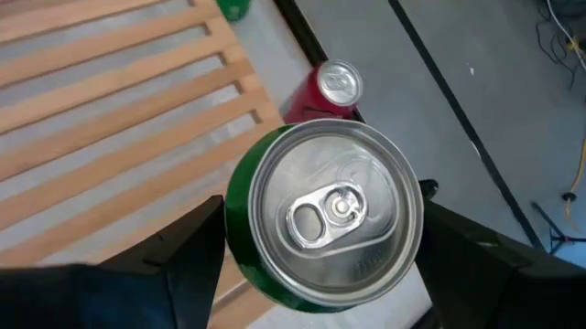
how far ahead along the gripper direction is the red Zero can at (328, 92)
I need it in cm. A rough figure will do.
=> 24
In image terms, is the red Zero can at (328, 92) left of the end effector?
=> No
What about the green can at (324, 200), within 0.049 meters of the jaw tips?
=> Yes
